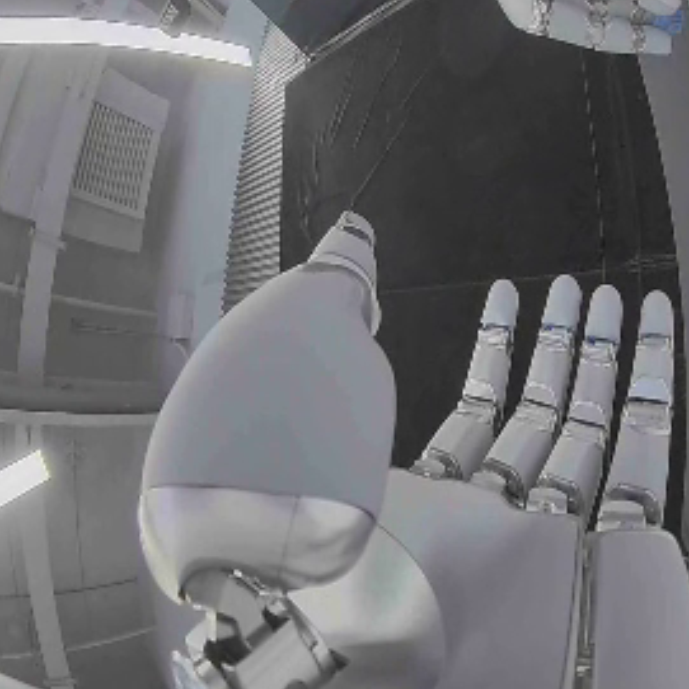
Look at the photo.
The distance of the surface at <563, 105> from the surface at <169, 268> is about 93 inches.
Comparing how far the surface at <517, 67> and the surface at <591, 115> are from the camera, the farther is the surface at <517, 67>.
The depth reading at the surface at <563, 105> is 23 inches.
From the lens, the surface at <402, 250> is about 38 inches away.
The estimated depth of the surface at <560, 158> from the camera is 24 inches.
